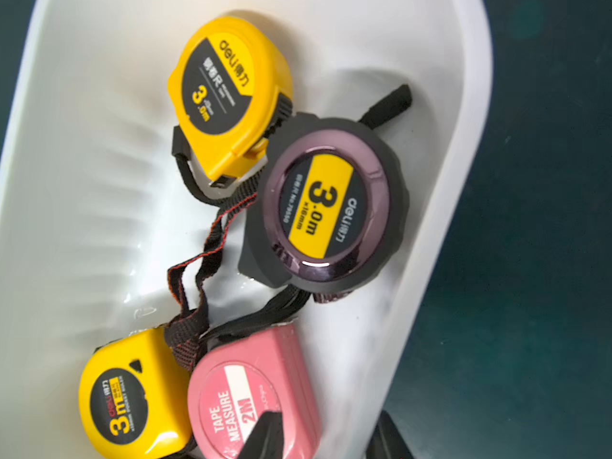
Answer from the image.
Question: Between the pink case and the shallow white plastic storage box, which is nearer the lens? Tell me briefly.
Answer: The pink case.

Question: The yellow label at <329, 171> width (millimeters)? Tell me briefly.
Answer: I'd say 15 mm.

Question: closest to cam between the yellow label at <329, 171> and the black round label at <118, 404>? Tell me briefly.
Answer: The yellow label, by the look of it.

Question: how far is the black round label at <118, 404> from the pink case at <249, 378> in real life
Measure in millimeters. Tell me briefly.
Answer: 71 mm or so.

